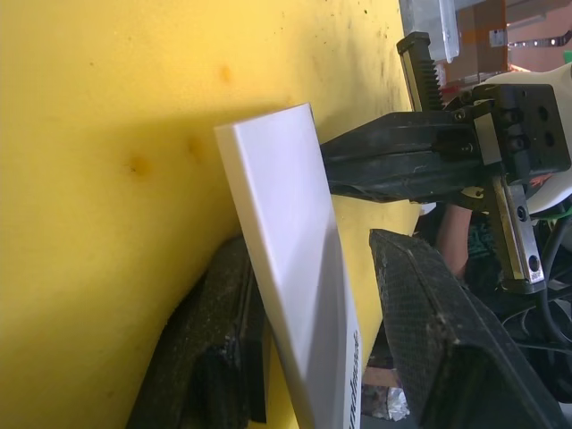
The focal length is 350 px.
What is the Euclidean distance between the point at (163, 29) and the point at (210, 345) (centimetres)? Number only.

6.2

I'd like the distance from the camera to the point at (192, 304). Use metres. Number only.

0.068

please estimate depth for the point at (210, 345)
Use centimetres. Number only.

5.7

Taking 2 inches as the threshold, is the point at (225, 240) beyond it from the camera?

Yes.

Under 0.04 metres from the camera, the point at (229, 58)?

No.

